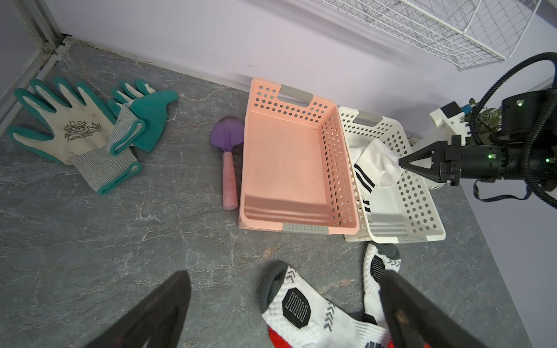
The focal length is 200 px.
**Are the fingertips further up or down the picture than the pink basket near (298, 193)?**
down

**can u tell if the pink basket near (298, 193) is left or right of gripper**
right

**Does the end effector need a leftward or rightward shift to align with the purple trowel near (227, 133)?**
left

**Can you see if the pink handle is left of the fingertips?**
yes

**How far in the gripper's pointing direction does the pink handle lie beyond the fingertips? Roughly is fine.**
around 0.26 m

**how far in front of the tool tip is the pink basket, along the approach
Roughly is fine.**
around 0.29 m

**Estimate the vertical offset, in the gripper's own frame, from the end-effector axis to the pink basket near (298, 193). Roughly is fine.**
down 0.14 m

